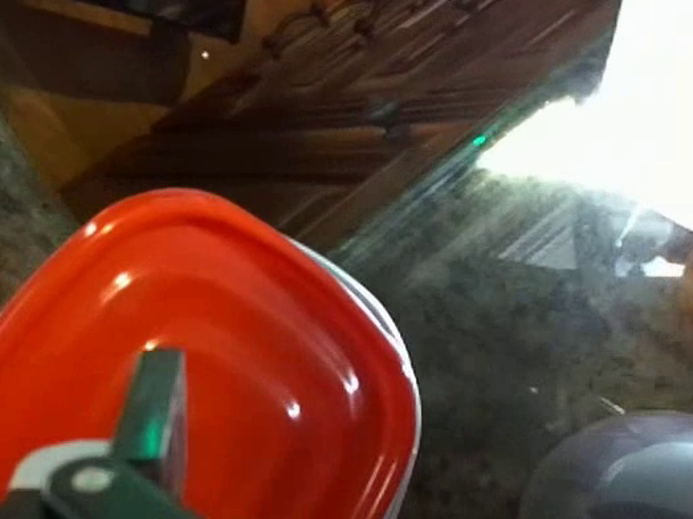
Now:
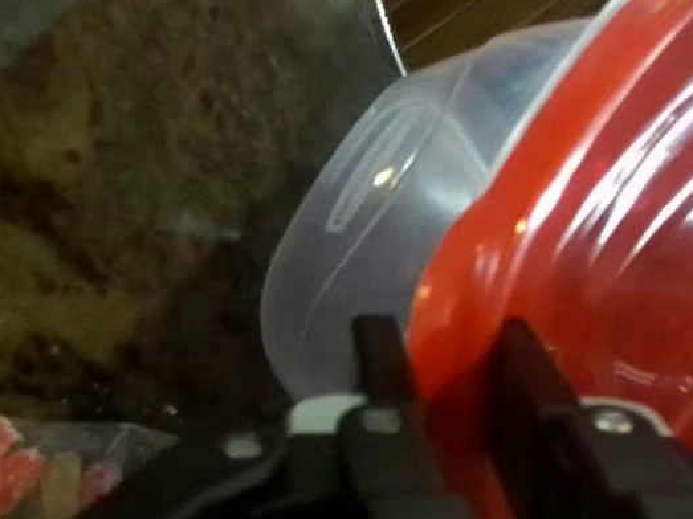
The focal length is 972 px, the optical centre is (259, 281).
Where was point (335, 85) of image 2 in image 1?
hidden
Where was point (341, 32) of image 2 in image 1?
hidden
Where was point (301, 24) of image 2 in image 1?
hidden
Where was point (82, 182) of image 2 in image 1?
out of view
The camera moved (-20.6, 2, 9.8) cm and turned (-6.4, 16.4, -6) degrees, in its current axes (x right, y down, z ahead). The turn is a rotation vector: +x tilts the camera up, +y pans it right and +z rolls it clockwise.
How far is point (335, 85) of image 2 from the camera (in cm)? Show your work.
In image 1: hidden, so can't triangulate
Estimated depth ≈ 25.8 cm
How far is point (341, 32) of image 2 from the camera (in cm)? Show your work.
In image 1: hidden, so can't triangulate
Estimated depth ≈ 25.4 cm
